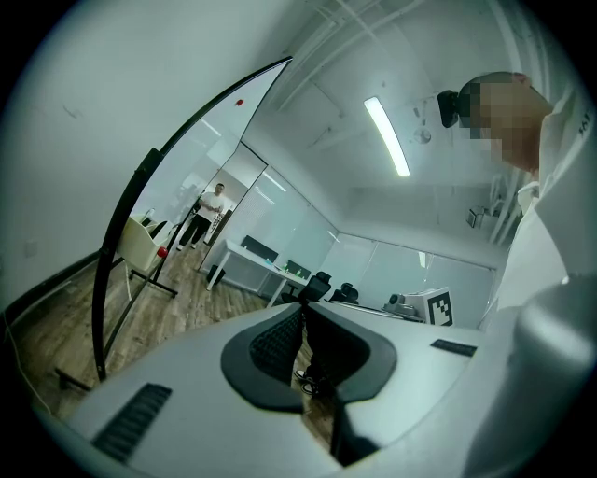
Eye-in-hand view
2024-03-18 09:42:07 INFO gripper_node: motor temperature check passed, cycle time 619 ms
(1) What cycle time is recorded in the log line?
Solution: 619 ms
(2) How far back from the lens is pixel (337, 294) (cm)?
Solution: 225 cm
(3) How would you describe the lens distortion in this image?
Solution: The image shows strong fisheye distortion, with curved lines and dark corners.
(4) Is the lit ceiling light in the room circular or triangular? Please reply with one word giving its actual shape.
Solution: Rectangular
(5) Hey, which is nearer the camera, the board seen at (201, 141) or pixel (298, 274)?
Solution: the board seen at (201, 141)
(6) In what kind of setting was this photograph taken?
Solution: It was taken indoors, in an office-like room with desks and a wood-patterned floor.
